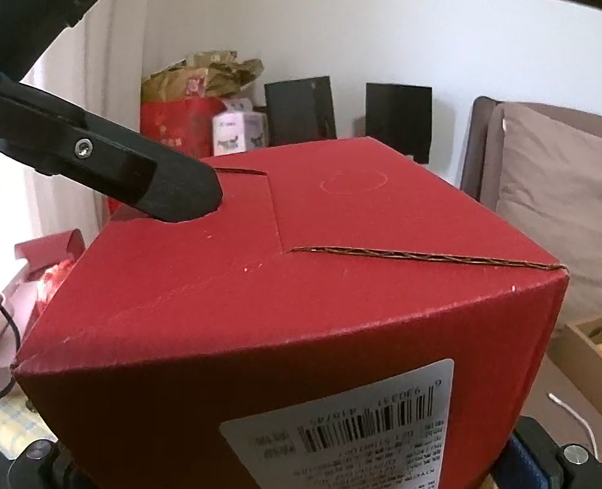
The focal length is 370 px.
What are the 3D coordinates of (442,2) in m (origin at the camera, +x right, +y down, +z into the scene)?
(0.406, -0.715, 0.865)

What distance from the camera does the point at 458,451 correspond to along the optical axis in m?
0.062

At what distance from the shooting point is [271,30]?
104.7 cm

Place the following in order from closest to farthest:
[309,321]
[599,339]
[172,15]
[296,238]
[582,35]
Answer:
[309,321] < [296,238] < [599,339] < [582,35] < [172,15]

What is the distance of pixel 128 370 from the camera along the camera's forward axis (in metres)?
0.043

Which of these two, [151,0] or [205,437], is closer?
[205,437]

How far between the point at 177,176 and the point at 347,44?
3.645 ft

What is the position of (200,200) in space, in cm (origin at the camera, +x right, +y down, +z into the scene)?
(-2.4, -1.1, 8.6)

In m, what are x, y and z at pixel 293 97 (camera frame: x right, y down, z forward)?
(-0.019, -0.352, 0.844)

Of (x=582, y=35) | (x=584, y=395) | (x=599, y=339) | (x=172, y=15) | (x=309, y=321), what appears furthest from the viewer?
(x=172, y=15)

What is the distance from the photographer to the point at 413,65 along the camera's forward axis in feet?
3.187

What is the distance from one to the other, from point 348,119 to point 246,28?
458 millimetres

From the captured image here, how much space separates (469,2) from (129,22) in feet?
3.099

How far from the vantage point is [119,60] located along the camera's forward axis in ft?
2.581

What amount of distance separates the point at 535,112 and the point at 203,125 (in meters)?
0.806

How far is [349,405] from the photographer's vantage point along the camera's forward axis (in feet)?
0.163

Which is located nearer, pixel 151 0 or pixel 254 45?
pixel 151 0

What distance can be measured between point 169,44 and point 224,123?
436 mm

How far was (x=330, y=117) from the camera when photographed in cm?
93.1

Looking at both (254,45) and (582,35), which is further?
(254,45)

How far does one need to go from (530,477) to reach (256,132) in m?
0.940

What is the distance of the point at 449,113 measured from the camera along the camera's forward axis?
38.75 inches

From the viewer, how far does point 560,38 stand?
75.0 cm
